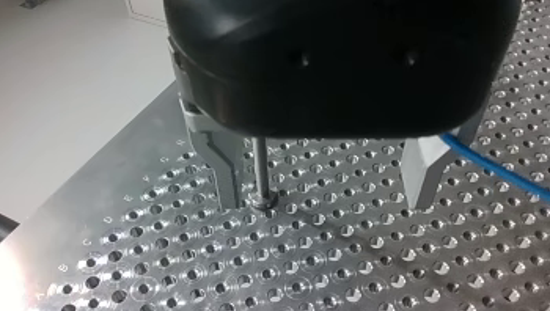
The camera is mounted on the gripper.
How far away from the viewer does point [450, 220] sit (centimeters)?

It's about 30.6 centimeters away.

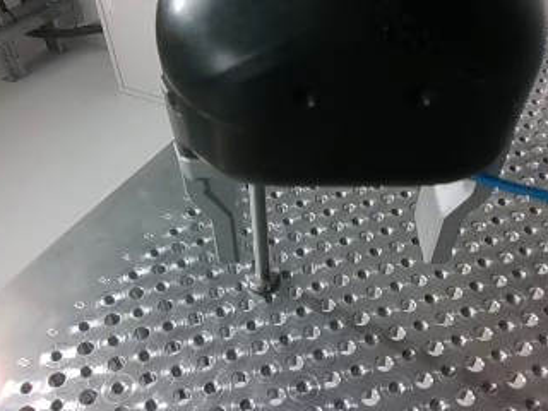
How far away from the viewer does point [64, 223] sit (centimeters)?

It's about 135.9 centimeters away.

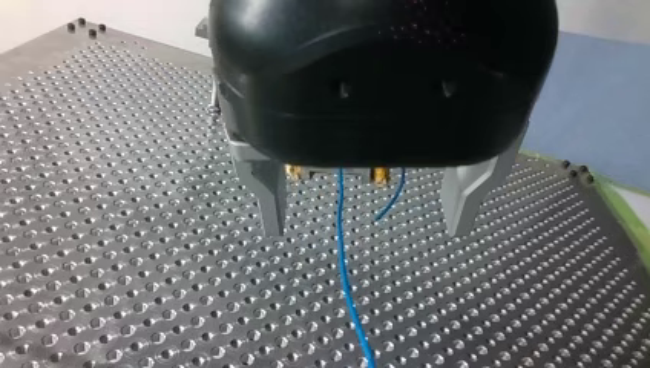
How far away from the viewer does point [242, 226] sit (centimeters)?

It's about 42.6 centimeters away.

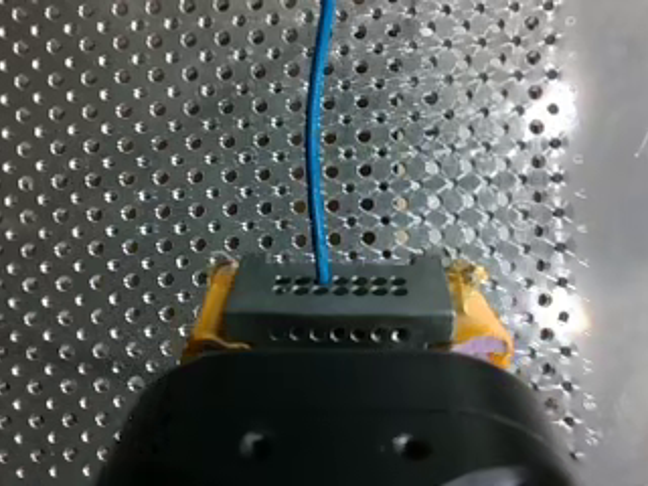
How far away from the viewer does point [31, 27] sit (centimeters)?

It's about 38.8 centimeters away.

